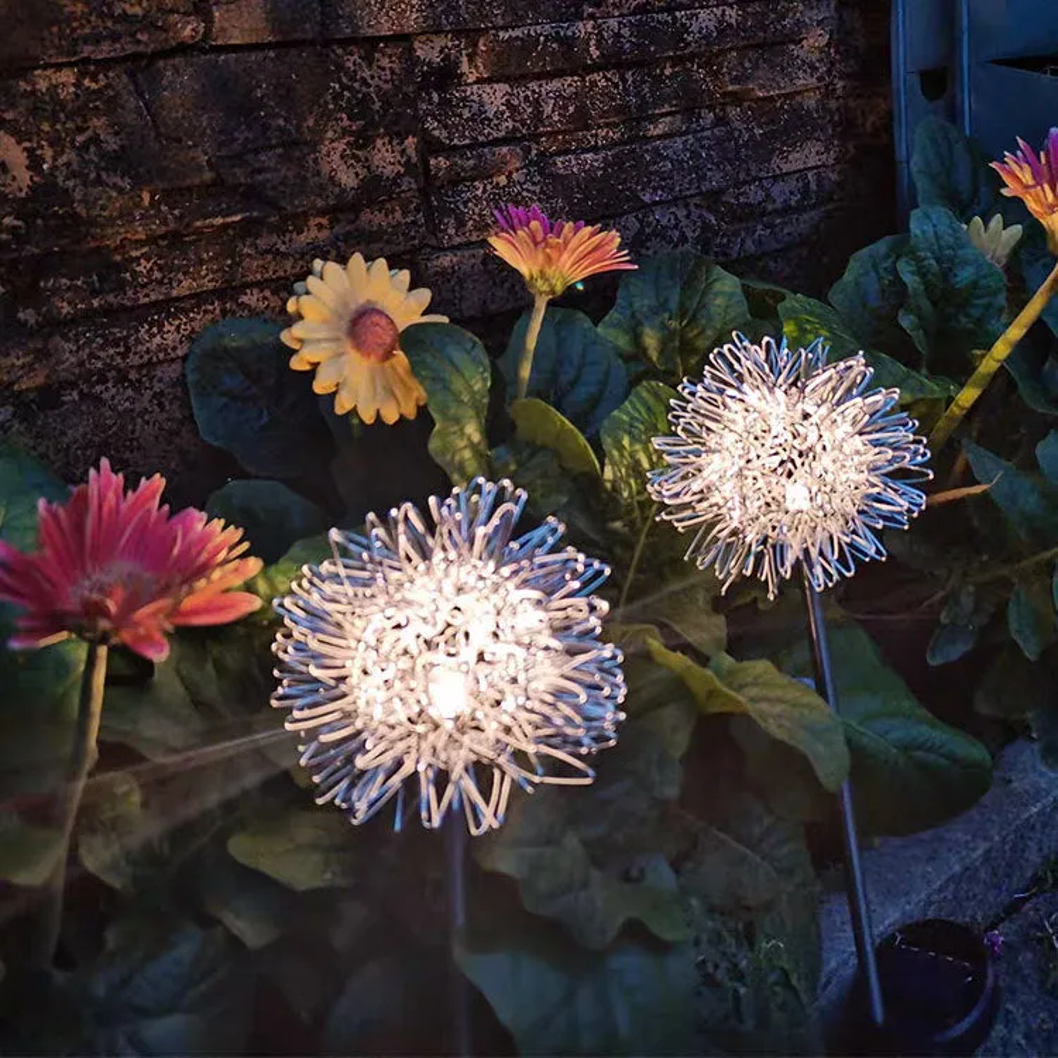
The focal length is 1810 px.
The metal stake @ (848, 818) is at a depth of thirty inches.
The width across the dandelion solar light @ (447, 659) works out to five inches.
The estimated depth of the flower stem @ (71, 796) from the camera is twenty-six inches.
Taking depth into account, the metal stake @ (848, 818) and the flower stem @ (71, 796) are twelve inches apart.
